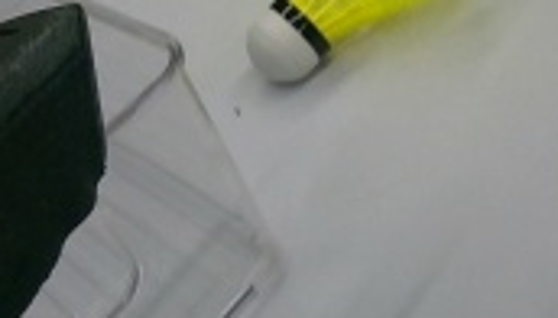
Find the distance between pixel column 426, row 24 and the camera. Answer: Roughly 25.4 cm
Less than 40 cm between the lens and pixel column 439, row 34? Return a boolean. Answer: True
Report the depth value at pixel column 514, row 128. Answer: Roughly 20.9 cm
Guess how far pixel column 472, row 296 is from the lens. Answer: Roughly 17.9 cm
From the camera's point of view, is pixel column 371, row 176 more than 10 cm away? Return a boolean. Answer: True
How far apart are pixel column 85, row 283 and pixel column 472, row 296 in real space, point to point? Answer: Roughly 11.3 cm
